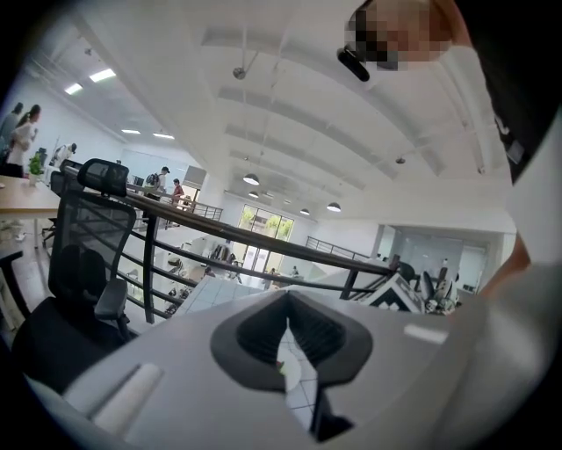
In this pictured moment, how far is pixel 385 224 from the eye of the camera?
146.40 inches

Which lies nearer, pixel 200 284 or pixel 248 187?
pixel 200 284

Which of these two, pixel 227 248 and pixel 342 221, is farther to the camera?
pixel 227 248

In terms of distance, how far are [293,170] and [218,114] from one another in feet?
10.525

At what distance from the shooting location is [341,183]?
4.745 metres

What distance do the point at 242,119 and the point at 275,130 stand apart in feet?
3.152

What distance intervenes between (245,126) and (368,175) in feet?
13.704

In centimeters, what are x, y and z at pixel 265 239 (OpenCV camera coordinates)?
(-10.1, 8.3, 72.8)

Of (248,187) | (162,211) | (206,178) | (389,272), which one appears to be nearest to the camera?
(162,211)

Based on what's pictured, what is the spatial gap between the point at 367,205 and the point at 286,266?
432.3 cm

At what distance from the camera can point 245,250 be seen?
6682 millimetres

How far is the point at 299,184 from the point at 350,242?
10.471 feet

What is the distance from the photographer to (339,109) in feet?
6.757

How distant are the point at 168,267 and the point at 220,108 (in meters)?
4.563

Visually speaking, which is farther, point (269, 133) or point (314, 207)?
point (314, 207)

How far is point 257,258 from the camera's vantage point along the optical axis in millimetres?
6674

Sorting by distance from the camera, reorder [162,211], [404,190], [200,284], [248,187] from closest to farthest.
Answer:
1. [200,284]
2. [162,211]
3. [404,190]
4. [248,187]

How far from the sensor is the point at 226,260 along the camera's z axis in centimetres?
598.4

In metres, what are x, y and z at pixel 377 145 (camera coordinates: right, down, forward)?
(2.301, -1.954, 2.576)

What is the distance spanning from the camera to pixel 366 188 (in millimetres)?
4581

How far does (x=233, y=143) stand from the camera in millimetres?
4063

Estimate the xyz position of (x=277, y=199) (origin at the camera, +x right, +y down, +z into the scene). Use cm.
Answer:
(-28.3, -119.8, 634.3)

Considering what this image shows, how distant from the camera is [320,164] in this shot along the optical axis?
415.8 centimetres
